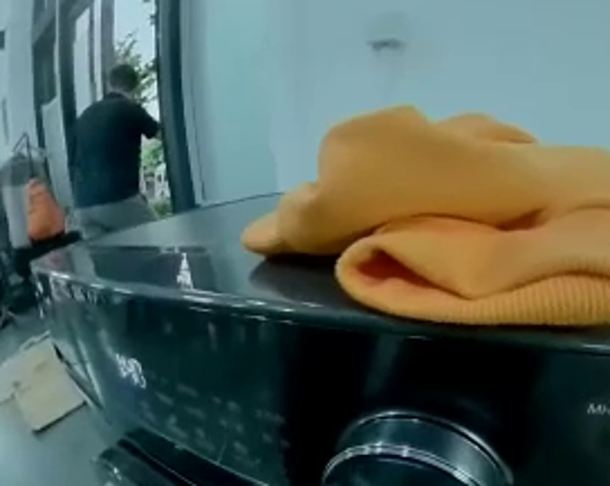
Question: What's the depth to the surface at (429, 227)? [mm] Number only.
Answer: 117

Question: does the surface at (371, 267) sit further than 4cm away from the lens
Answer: Yes.

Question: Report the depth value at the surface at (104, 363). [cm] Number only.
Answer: 23.1

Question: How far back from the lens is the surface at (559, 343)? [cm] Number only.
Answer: 6.8

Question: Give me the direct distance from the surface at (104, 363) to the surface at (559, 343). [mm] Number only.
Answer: 273

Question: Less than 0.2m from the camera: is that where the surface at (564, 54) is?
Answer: No.

